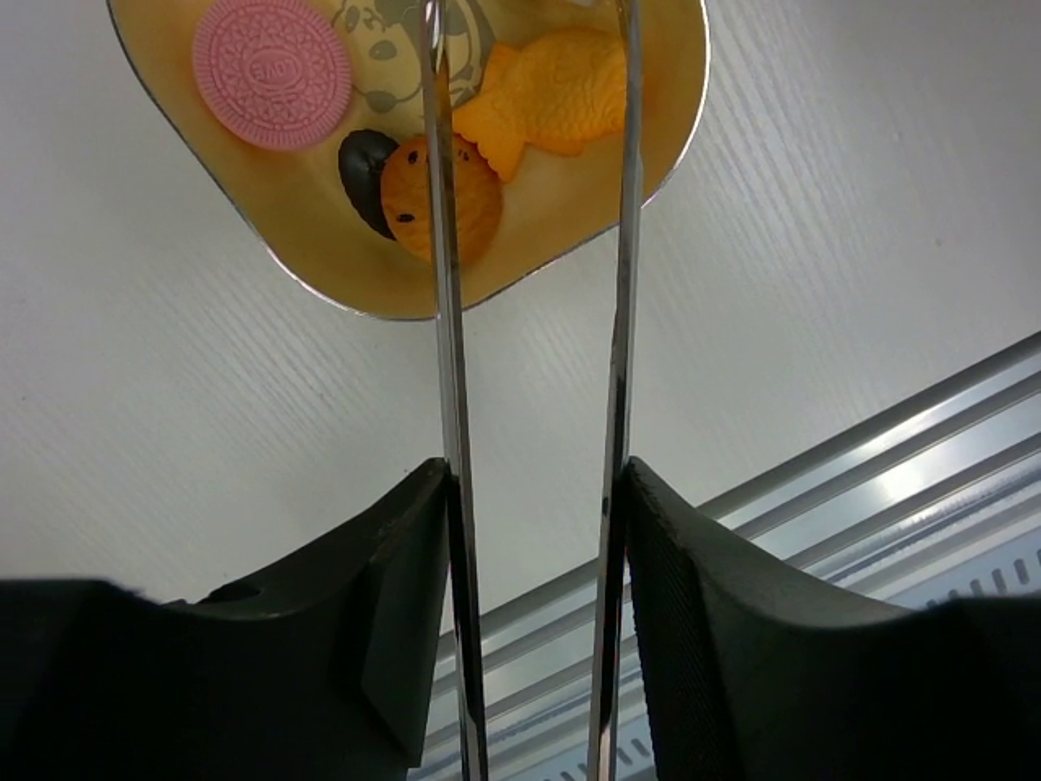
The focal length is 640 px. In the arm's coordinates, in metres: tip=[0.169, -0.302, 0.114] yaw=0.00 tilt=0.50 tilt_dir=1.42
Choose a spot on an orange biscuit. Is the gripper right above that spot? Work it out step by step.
Orange biscuit: at (402, 186)
Where the gripper would land: (513, 344)
Offset right in the image ≈ -0.034 m
Offset up in the image ≈ 0.060 m
Image right, in the arm's axes = (cos(yaw), sin(yaw)) = (cos(0.00), sin(0.00)) = (1.000, 0.000)
Image up, in the arm's axes = (-sin(yaw), cos(yaw)) = (0.000, 1.000)
Move = offset right × image right + offset up × image up = -0.034 × (1.000, 0.000) + 0.060 × (0.000, 1.000) = (-0.034, 0.060) m
New position = tip + move = (0.169, -0.302) + (-0.034, 0.060) = (0.135, -0.242) m
Length of the move = √((-0.034)² + 0.060²) = 0.069 m
Lined up (within 0.02 m)? 0.069 ≥ 0.02, so no
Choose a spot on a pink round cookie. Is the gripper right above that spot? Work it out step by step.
Pink round cookie: at (272, 65)
Where the gripper would land: (513, 344)
Offset right in the image ≈ -0.071 m
Offset up in the image ≈ 0.095 m
Image right, in the arm's axes = (cos(yaw), sin(yaw)) = (cos(0.00), sin(0.00)) = (1.000, 0.000)
Image up, in the arm's axes = (-sin(yaw), cos(yaw)) = (0.000, 1.000)
Move = offset right × image right + offset up × image up = -0.071 × (1.000, 0.000) + 0.095 × (0.000, 1.000) = (-0.071, 0.095) m
New position = tip + move = (0.169, -0.302) + (-0.071, 0.095) = (0.098, -0.207) m
Length of the move = √((-0.071)² + 0.095²) = 0.119 m
Lined up (within 0.02 m)? 0.119 ≥ 0.02, so no
